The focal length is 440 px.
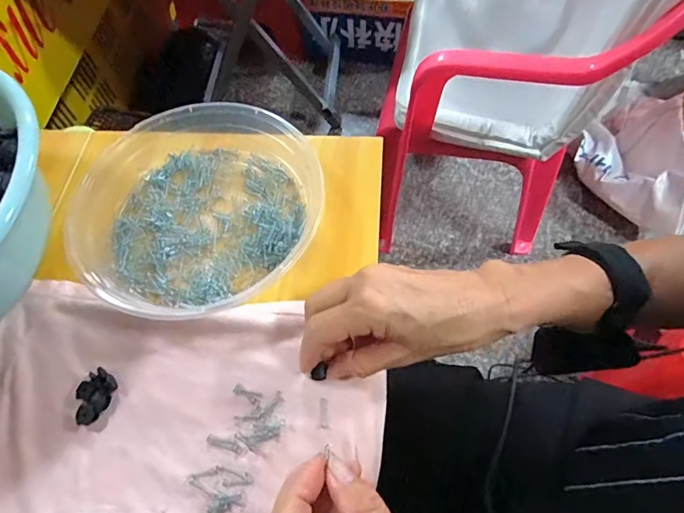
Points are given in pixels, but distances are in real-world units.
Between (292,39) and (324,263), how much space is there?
98.3 centimetres

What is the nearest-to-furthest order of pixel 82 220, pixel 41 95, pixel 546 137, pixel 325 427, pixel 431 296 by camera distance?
pixel 431 296, pixel 325 427, pixel 82 220, pixel 546 137, pixel 41 95

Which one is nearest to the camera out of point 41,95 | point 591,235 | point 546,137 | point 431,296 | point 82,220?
point 431,296

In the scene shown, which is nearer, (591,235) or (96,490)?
(96,490)

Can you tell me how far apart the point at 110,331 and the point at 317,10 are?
104.9cm

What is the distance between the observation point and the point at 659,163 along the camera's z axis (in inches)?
35.05

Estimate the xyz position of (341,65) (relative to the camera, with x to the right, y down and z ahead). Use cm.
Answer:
(-0.1, -52.2, 120.3)

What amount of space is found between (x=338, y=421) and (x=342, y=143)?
0.832ft

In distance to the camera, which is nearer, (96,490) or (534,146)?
(96,490)

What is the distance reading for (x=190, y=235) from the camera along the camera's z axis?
380 mm

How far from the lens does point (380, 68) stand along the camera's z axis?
3.972 feet

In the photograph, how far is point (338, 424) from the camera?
0.303 m

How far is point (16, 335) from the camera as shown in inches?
13.45

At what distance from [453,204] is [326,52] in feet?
1.840

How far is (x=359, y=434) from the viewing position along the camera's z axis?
0.299 meters

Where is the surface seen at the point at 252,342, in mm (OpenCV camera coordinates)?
(-68, 66, 334)

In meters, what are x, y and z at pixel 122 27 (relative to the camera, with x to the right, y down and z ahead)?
(-0.516, -0.538, 1.032)

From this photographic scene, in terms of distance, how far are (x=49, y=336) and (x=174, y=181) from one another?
6.41 inches

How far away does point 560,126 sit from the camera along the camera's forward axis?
624 mm

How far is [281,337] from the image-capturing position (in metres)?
0.335

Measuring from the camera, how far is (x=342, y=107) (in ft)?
3.974

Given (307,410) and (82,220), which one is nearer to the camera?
(307,410)

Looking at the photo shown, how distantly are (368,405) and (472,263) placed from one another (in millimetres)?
690
